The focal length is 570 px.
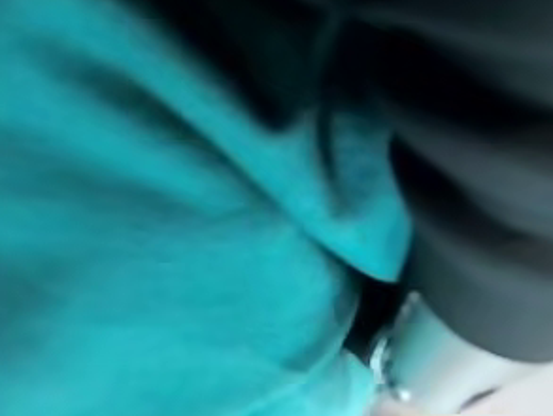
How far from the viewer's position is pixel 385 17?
0.224 feet

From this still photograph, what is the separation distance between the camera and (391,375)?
107mm

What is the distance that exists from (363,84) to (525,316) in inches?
1.64

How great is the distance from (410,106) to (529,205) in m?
0.019

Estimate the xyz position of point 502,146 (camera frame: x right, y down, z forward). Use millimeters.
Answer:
(26, -7, 66)

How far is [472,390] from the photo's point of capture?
10.3 centimetres

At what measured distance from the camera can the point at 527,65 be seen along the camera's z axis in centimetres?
6.2

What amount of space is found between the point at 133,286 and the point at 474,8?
0.056m

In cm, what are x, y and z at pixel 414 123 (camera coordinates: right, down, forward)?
(1.7, -1.0, 7.2)

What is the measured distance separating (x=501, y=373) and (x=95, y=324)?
68 mm

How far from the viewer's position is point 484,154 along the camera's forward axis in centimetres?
6.8

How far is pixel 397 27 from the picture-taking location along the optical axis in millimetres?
71

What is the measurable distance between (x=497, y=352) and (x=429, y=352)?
1.1 centimetres

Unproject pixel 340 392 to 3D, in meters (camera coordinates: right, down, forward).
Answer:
(0.012, 0.035, 0.107)

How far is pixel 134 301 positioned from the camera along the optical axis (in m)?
0.083

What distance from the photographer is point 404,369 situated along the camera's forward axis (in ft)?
0.340

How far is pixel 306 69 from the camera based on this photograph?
3.28 inches
